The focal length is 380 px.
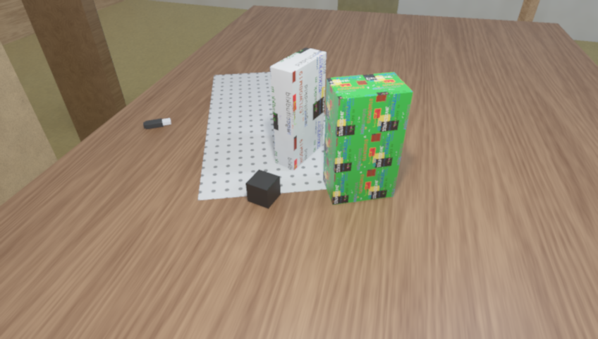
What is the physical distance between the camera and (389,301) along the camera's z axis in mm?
442

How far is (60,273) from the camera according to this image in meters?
0.477

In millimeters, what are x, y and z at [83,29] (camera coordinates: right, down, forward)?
(-937, -609, 1671)

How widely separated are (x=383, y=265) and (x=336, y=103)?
0.212 metres

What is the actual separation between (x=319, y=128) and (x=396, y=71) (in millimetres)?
399

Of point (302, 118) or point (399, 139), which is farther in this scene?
point (302, 118)

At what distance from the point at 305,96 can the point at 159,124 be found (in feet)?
1.067

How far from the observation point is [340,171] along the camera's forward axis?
53.5 centimetres

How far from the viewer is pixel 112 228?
53.8cm

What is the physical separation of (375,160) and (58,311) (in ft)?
1.406

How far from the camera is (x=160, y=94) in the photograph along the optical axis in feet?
2.850

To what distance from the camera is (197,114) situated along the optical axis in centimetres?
79.3

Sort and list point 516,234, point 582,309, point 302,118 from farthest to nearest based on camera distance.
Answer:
point 302,118
point 516,234
point 582,309

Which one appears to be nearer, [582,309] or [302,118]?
[582,309]

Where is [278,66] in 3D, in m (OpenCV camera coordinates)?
(-0.029, -0.148, 0.553)

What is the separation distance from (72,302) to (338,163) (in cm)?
36.4

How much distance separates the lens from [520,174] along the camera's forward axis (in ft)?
2.058

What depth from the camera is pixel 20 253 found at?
50.3cm

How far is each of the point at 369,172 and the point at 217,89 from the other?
48.3 cm

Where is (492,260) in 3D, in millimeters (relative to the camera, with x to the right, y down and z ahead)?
(246, 115, 488)

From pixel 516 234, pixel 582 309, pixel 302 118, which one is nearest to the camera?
pixel 582 309

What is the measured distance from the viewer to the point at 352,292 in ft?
1.485
